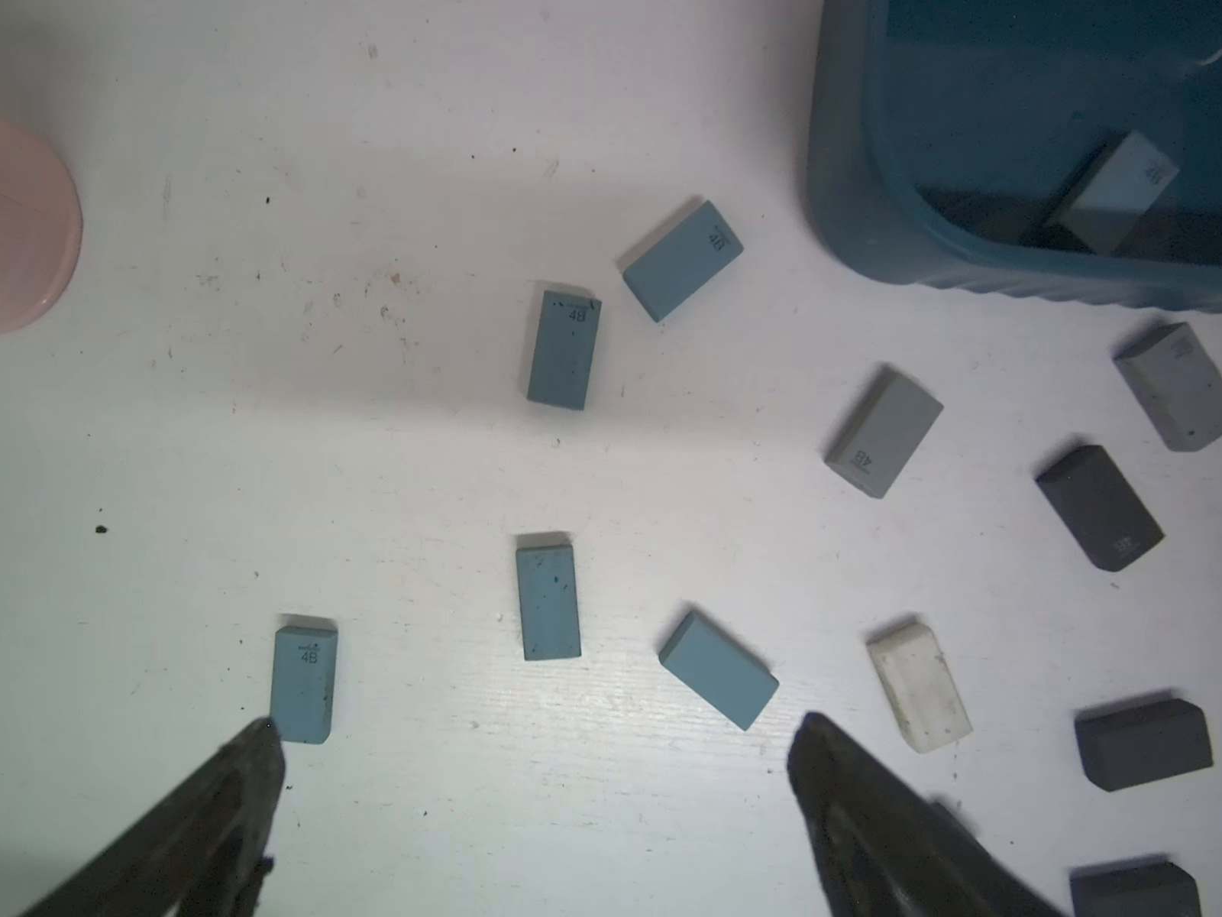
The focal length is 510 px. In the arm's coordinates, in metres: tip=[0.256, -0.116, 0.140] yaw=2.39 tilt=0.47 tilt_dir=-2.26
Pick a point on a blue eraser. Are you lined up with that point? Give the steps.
Blue eraser: pixel (697, 250)
Spot straight below the gripper: (550, 579)
Gap right in the picture: about 0.062 m
Gap up in the picture: about 0.128 m
Picture right, in the arm's axes = (cos(yaw), sin(yaw)) = (cos(2.39), sin(2.39)) = (-0.731, 0.683)
Picture up, in the arm's axes = (-sin(yaw), cos(yaw)) = (-0.683, -0.731)
Move = gap right * picture right + gap up * picture up = 0.062 * (-0.731, 0.683) + 0.128 * (-0.683, -0.731) = (-0.133, -0.051) m
Goal = tip + move = (0.256, -0.116) + (-0.133, -0.051) = (0.123, -0.167) m
Distance to move = sqrt((-0.133)^2 + (-0.051)^2) = 0.142 m
Lined up (within 0.02 m)? 0.142 >= 0.02, so no
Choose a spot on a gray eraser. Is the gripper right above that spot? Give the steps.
Gray eraser: pixel (896, 415)
Spot straight below the gripper: (550, 579)
Gap right in the picture: about 0.143 m
Gap up in the picture: about 0.064 m
Picture right, in the arm's axes = (cos(yaw), sin(yaw)) = (cos(2.39), sin(2.39)) = (-0.731, 0.683)
Picture up, in the arm's axes = (-sin(yaw), cos(yaw)) = (-0.683, -0.731)
Move = gap right * picture right + gap up * picture up = 0.143 * (-0.731, 0.683) + 0.064 * (-0.683, -0.731) = (-0.148, 0.051) m
Goal = tip + move = (0.256, -0.116) + (-0.148, 0.051) = (0.108, -0.065) m
Distance to move = sqrt((-0.148)^2 + 0.051^2) = 0.157 m
Lined up (within 0.02 m)? 0.157 >= 0.02, so no
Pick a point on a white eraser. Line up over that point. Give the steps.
White eraser: pixel (906, 654)
Spot straight below the gripper: (550, 579)
Gap right in the picture: about 0.150 m
Gap up in the picture: about -0.030 m
Picture right, in the arm's axes = (cos(yaw), sin(yaw)) = (cos(2.39), sin(2.39)) = (-0.731, 0.683)
Picture up, in the arm's axes = (-sin(yaw), cos(yaw)) = (-0.683, -0.731)
Move = gap right * picture right + gap up * picture up = 0.150 * (-0.731, 0.683) + (-0.030) * (-0.683, -0.731) = (-0.089, 0.124) m
Goal = tip + move = (0.256, -0.116) + (-0.089, 0.124) = (0.167, 0.008) m
Distance to move = sqrt((-0.089)^2 + 0.124^2) = 0.153 m
Lined up already (within 0.02 m)? 0.153 >= 0.02, so no
